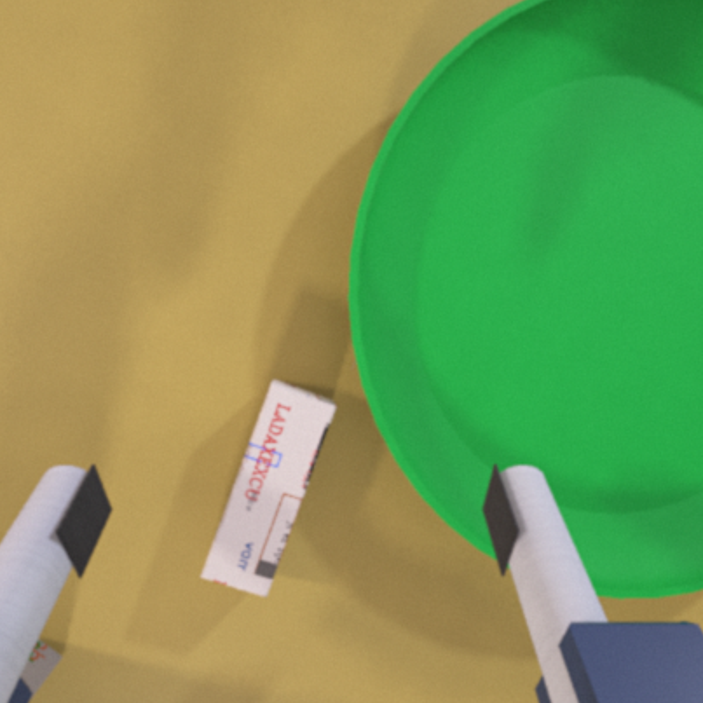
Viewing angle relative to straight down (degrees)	7 deg
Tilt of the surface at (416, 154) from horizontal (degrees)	32 deg
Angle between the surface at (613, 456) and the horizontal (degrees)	0 deg
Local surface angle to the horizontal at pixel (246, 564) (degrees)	0 deg
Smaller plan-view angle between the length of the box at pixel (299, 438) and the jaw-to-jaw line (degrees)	70 deg
